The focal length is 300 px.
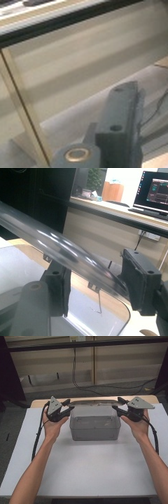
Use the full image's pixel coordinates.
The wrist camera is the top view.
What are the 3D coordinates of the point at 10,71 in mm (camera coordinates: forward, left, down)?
(1345, 296, -54)

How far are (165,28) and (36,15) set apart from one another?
856 mm

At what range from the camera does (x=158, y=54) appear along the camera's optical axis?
171.6cm

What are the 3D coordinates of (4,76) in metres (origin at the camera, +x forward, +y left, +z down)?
(1.337, 0.315, -0.031)

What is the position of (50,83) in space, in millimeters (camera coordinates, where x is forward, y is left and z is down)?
(1450, 146, -3)

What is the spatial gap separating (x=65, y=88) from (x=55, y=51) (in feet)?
0.614

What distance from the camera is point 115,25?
5.030 ft

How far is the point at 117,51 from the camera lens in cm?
157.5

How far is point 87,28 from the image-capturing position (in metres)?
1.467

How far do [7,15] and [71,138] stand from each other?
0.740 m

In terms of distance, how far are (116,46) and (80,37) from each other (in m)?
0.209

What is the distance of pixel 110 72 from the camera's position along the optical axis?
5.215 feet

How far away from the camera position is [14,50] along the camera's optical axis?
134.2cm

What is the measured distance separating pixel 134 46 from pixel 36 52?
0.530 metres

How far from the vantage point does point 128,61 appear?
1.626 meters

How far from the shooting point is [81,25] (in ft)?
4.763

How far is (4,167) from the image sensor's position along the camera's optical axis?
162.4 cm
